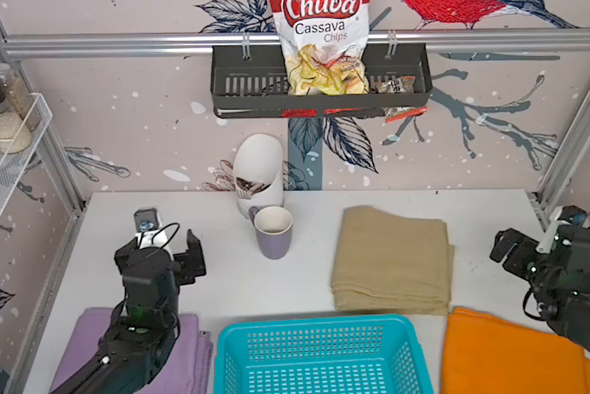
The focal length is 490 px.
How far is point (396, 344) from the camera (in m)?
0.903
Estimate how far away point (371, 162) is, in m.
1.228
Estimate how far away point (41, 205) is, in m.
1.141
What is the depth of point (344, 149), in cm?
120.1
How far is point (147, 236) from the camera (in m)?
0.735
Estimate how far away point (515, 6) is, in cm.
93.5
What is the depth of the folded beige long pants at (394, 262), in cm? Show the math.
Actual size: about 25.6 cm
Endpoints: (334, 256), (453, 268)
Size in the image = sqrt((453 - 334)^2 + (268 - 256)^2) = 120 px
Depth = focal length * actual size / size in the image = 490 * 25.6 / 120 = 104.5 cm
